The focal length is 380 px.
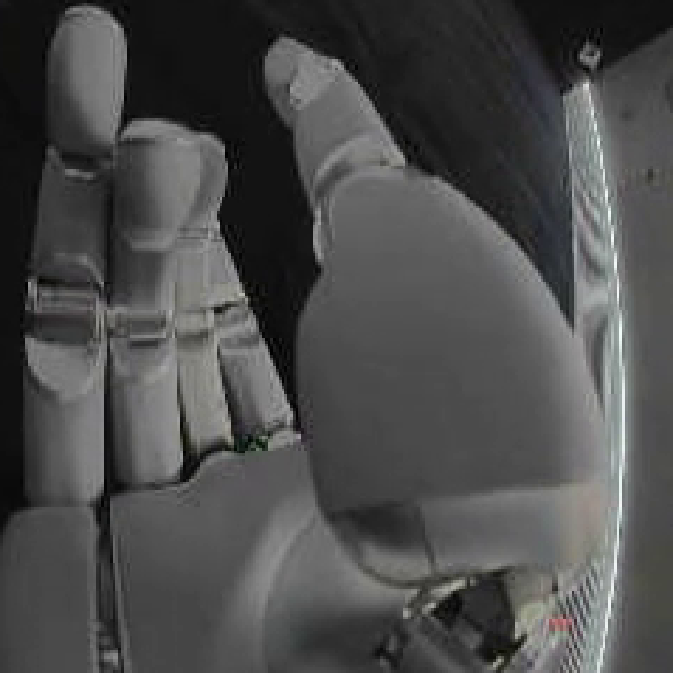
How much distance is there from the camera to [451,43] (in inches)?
50.25

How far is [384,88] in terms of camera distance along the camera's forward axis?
3.133ft

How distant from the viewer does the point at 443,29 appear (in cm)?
125.2

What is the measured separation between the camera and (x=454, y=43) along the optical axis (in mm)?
1296

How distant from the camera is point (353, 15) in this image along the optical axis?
2.953ft

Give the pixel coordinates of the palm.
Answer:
(212, 482)

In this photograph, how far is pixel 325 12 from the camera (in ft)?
2.706

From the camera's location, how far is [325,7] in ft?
2.709
